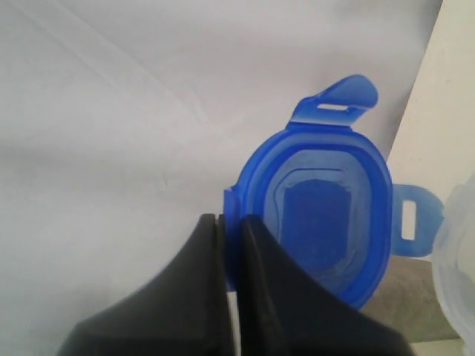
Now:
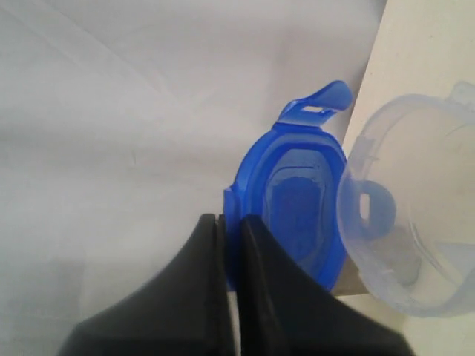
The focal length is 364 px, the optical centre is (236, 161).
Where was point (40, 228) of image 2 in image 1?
[64, 253]
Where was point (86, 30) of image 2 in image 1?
[123, 50]
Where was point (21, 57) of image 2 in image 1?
[56, 76]
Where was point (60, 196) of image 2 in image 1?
[87, 220]
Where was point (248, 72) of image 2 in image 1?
[286, 96]
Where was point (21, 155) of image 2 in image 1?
[50, 176]
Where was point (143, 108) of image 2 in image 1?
[177, 131]
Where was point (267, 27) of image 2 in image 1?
[309, 50]
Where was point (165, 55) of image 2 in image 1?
[203, 77]
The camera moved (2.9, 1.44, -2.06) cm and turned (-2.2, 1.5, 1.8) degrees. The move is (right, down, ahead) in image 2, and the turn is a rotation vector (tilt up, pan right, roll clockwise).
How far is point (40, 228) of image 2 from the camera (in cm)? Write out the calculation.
In image 1: (64, 253)
Lens distortion: small
With the camera's turn undone = (64, 253) rotated by (2.2, -1.5, -1.8) degrees = (57, 245)
Disparity in x = 57 - 40 = 17 px
Pixels from centre = 57 - 236 = -179 px
Depth = (focal length * move right - pixels from centre * move ahead) / disparity = (364 * 2.9 - (-179) * (-2.06)) / 17 = (1055.6 - 368.74) / 17 = 686.86 / 17 = 40.4 cm
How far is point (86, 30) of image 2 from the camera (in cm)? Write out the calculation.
In image 1: (123, 50)
Lens distortion: small
With the camera's turn undone = (123, 50) rotated by (2.2, -1.5, -1.8) degrees = (107, 37)
Disparity in x = 107 - 86 = 21 px
Pixels from centre = 107 - 236 = -129 px
Depth = (focal length * move right - pixels from centre * move ahead) / disparity = (364 * 2.9 - (-129) * (-2.06)) / 21 = (1055.6 - 265.74) / 21 = 789.86 / 21 = 37.6 cm
